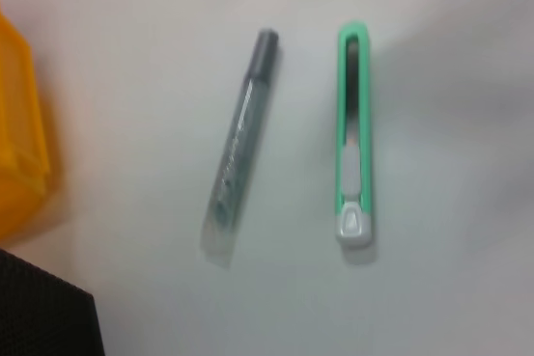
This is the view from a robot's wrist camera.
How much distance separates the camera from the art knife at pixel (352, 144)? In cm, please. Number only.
31.2
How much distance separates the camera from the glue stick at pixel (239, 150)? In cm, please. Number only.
33.9
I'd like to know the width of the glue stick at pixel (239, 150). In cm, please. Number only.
1.9
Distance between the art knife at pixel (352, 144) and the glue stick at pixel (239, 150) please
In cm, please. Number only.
6.5
